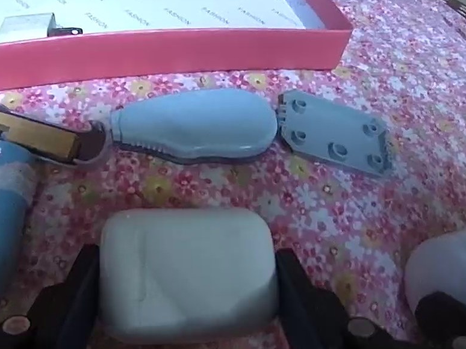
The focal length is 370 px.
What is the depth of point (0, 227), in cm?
12.2
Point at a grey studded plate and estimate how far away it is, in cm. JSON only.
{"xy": [336, 133], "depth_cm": 18.4}
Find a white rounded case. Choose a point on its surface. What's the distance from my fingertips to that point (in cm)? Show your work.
Where the fingertips would meet: pixel (184, 256), depth ≈ 13.1 cm
White rounded case: pixel (188, 272), depth ≈ 10.1 cm
Ahead = object depth - fingertip depth = 10.1 - 13.1 = -3.0 cm
Right of the fingertips ≈ 0.1 cm
Down from the fingertips ≈ -0.3 cm
Straight-line distance = sqrt(ahead^2 + right^2 + down^2) = sqrt((-3.0)^2 + 0.1^2 + (-0.3)^2) = 3.0 cm
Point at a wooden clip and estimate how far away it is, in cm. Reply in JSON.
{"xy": [14, 130], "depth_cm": 15.3}
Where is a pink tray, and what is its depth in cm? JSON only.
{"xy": [110, 55], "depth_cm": 17.7}
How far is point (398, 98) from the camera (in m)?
0.22
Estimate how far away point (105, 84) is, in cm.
18.8
